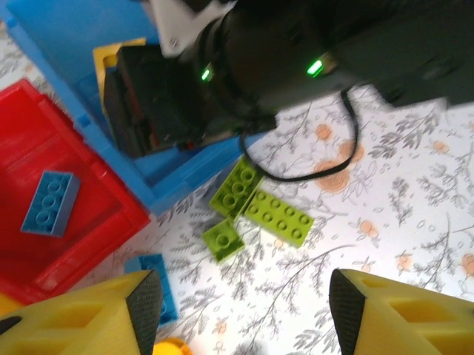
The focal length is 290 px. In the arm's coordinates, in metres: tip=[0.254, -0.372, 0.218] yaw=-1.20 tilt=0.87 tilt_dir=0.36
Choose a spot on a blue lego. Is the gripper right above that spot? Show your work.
Blue lego: at (51, 202)
Spot straight below the gripper: (241, 299)
Error right in the picture ~ -0.195 m
Error up in the picture ~ 0.092 m
Picture right, in the arm's axes = (cos(yaw), sin(yaw)) = (cos(-1.20), sin(-1.20)) = (0.362, -0.932)
Picture up, in the arm's axes = (-sin(yaw), cos(yaw)) = (0.932, 0.362)
Move = error right * picture right + error up * picture up = -0.195 * (0.362, -0.932) + 0.092 * (0.932, 0.362) = (0.015, 0.215) m
New position = tip + move = (0.254, -0.372) + (0.015, 0.215) = (0.269, -0.157) m
Distance to move = sqrt(0.015**2 + 0.215**2) = 0.216 m
Lined up (within 0.02 m)? 0.216 >= 0.02, so no
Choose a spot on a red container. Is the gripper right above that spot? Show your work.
Red container: at (82, 245)
Spot straight below the gripper: (241, 299)
Error right in the picture ~ -0.140 m
Error up in the picture ~ 0.043 m
Picture right, in the arm's axes = (cos(yaw), sin(yaw)) = (cos(-1.20), sin(-1.20)) = (0.362, -0.932)
Picture up, in the arm's axes = (-sin(yaw), cos(yaw)) = (0.932, 0.362)
Move = error right * picture right + error up * picture up = -0.140 * (0.362, -0.932) + 0.043 * (0.932, 0.362) = (-0.011, 0.146) m
New position = tip + move = (0.254, -0.372) + (-0.011, 0.146) = (0.243, -0.226) m
Distance to move = sqrt((-0.011)**2 + 0.146**2) = 0.146 m
Lined up (within 0.02 m)? 0.146 >= 0.02, so no
